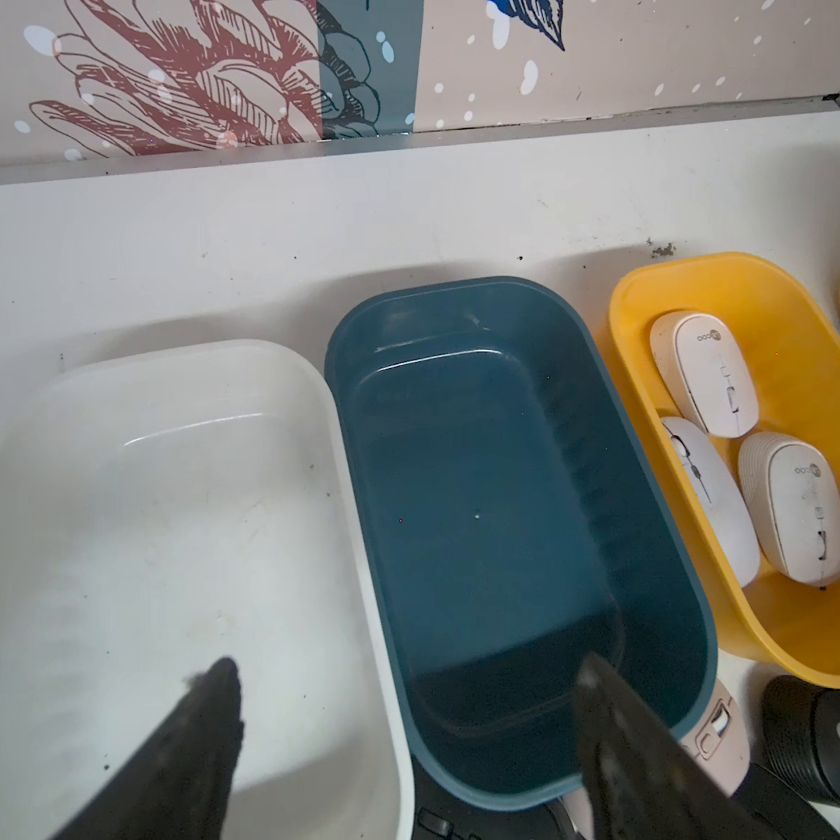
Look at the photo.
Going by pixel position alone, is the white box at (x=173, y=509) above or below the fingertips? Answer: above
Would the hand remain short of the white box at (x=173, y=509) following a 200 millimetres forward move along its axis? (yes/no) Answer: no
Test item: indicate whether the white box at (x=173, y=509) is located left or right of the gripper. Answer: left
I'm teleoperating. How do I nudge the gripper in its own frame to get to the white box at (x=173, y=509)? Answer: 137 millimetres left, then 86 millimetres down, then 161 millimetres forward
